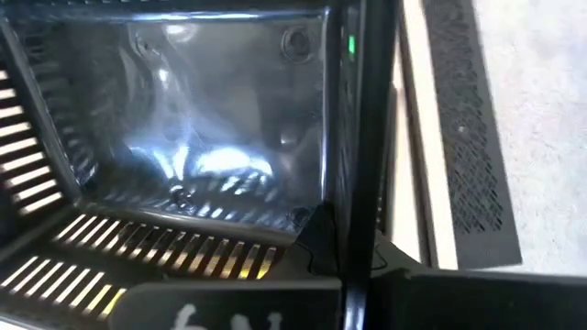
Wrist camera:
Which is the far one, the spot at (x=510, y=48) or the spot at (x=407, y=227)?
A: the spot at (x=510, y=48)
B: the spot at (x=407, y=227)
A

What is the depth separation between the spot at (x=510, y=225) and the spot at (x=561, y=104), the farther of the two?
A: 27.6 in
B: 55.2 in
A

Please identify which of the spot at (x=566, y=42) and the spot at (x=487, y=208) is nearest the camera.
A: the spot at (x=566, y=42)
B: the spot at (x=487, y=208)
B

